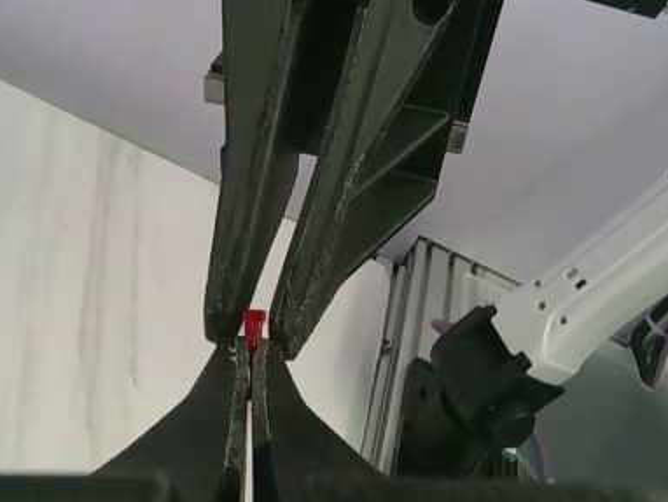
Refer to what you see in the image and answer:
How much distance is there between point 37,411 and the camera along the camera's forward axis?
0.470 m

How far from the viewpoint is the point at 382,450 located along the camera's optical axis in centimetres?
58.6

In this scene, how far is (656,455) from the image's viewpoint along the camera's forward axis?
0.733m

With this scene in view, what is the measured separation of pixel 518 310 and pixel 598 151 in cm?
31.5

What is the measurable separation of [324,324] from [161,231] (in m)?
0.186

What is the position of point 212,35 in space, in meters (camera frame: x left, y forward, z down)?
(0.134, 0.744, -0.235)

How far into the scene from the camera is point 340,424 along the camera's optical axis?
23.42 inches

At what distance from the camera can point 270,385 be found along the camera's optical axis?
113mm

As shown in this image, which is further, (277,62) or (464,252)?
(464,252)

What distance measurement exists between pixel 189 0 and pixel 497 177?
39.0 cm

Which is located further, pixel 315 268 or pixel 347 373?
pixel 347 373

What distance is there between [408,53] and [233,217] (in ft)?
0.165

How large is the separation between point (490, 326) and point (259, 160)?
0.409m

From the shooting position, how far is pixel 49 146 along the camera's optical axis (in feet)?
2.283

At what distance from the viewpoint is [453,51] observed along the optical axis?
0.174 meters

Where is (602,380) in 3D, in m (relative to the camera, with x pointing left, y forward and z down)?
(-0.294, 0.790, 0.144)

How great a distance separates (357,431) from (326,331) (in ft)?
0.362

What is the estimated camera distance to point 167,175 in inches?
29.16

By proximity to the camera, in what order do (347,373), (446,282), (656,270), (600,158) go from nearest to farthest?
1. (656,270)
2. (347,373)
3. (600,158)
4. (446,282)

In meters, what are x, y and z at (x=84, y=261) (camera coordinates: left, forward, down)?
(0.225, 0.598, 0.009)

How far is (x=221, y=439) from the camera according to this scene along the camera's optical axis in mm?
89

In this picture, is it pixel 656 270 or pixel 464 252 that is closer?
pixel 656 270

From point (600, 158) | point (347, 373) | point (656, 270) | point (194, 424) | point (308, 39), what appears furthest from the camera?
point (600, 158)
